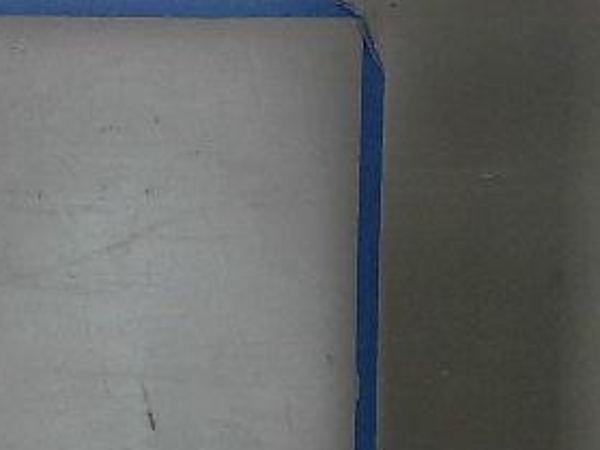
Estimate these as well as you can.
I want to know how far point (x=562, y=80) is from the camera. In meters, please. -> 0.437
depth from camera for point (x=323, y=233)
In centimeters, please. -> 45.6
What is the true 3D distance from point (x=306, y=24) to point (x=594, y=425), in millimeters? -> 231
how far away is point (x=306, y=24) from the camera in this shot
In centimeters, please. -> 43.4
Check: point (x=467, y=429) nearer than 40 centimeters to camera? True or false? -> False
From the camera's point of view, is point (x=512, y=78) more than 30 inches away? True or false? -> False
